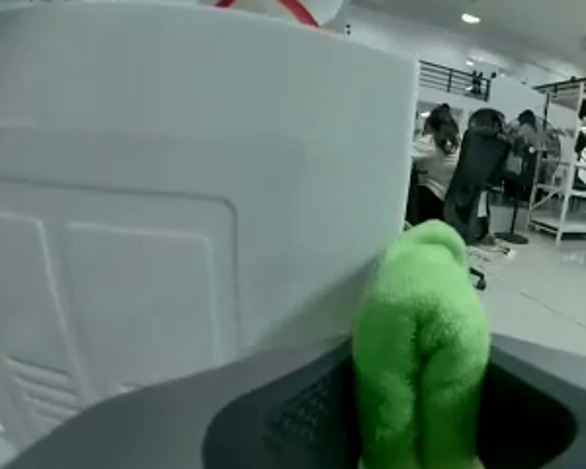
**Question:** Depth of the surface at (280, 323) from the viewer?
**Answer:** roughly 13.9 centimeters

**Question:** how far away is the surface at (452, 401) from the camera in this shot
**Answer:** roughly 7.7 centimeters

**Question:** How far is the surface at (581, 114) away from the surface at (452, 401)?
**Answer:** roughly 384.7 centimeters

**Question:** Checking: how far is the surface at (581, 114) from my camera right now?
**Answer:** roughly 200.9 centimeters

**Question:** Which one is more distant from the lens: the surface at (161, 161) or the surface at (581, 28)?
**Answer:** the surface at (581, 28)

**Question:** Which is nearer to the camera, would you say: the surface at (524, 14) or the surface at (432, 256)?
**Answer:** the surface at (432, 256)

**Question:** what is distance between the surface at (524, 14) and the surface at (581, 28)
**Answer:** roughly 81.2 centimeters

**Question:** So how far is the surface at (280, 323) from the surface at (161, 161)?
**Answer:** roughly 8.4 centimeters

